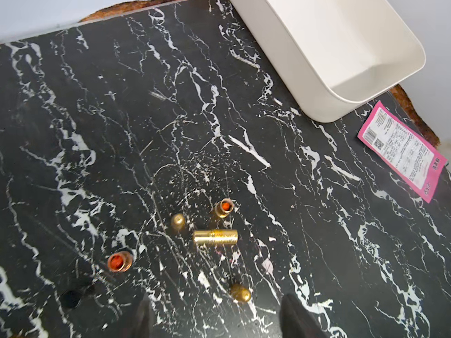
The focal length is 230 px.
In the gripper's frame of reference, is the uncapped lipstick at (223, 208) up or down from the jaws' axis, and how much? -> Down by 69 millimetres
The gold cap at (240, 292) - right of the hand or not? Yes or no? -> Yes
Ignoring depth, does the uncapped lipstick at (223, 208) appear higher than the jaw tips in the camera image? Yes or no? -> Yes
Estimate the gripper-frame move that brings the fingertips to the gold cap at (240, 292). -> Right by 25 millimetres, then down by 151 millimetres, then forward by 125 millimetres
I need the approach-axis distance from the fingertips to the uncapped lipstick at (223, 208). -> 171 millimetres
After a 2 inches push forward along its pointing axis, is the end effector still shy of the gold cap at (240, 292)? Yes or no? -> Yes
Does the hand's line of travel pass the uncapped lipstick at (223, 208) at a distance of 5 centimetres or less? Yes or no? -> No
